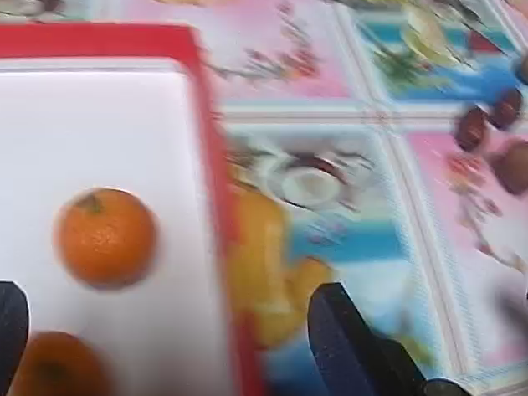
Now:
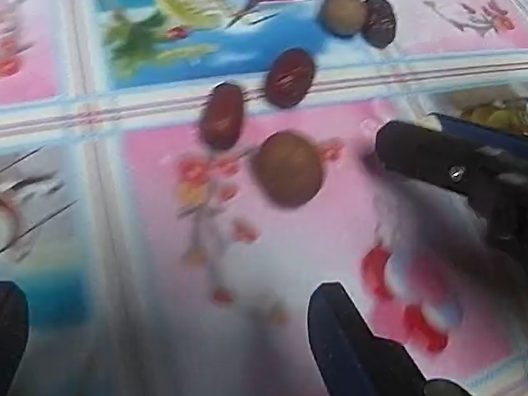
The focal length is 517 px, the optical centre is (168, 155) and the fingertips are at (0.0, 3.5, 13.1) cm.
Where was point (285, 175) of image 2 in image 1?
[517, 174]
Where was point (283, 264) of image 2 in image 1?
[518, 232]
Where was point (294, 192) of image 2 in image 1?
[520, 186]
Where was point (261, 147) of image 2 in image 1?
[506, 153]
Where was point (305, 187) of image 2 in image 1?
[526, 183]
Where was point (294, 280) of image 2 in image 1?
[526, 243]
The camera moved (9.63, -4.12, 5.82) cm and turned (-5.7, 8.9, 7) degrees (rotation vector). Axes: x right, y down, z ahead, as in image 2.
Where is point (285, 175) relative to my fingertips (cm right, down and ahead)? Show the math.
In image 1: (517, 174)
Lens distortion: too large to triangulate
Estimated depth ≈ 17.4 cm
Right of the camera = (x − centre x) × depth / focal length = (285 − 168) × 17.4 / 517 = 3.9 cm
Down from the camera = (y − centre y) × depth / focal length = (175 − 155) × 17.4 / 517 = 0.7 cm
From the fingertips = (right, down, depth) − fingertips = (3.9, 0.7, 17.4) − (0.0, 3.5, 13.1) = (3.9, -2.8, 4.3) cm
Is that point where the fingertips would close? no
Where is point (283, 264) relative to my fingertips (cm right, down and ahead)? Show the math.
In image 1: (518, 232)
Lens distortion: too large to triangulate
Estimated depth ≈ 17.3 cm
Right of the camera ≈ 4.0 cm
Down from the camera ≈ 3.7 cm
From the fingertips = (right, down, depth) − fingertips = (4.0, 3.7, 17.3) − (0.0, 3.5, 13.1) = (4.0, 0.2, 4.2) cm
Is that point where the fingertips would close? no
